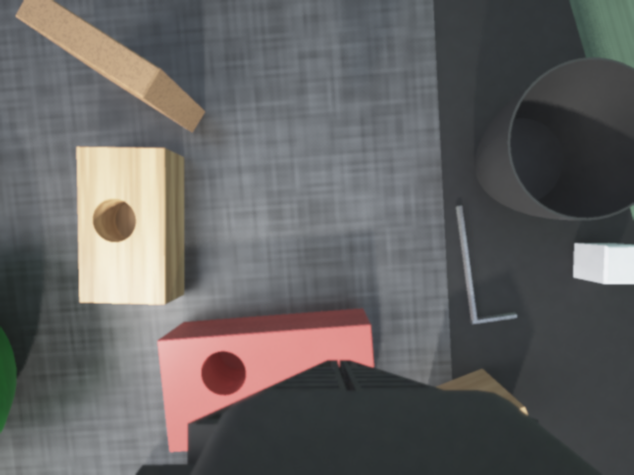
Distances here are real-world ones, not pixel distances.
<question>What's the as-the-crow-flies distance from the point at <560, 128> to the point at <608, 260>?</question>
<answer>approx. 3.3 inches</answer>
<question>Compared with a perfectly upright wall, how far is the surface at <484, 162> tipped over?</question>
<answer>approx. 12°</answer>
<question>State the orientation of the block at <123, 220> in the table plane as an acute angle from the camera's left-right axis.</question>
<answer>approx. 89°</answer>
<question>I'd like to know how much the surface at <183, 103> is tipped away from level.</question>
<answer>approx. 90°</answer>
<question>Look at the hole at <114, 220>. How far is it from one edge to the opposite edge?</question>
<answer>approx. 1.0 inches</answer>
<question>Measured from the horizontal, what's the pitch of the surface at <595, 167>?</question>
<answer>approx. 75°</answer>
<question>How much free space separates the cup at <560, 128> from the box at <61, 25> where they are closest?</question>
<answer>approx. 6.6 inches</answer>
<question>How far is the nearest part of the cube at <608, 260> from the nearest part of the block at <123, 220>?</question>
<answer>approx. 10.3 inches</answer>
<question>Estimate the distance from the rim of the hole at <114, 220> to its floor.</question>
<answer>approx. 0.8 inches</answer>
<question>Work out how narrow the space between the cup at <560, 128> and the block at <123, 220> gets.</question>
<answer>approx. 7.1 inches</answer>
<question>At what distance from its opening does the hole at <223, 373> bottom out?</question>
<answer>approx. 1.2 inches</answer>
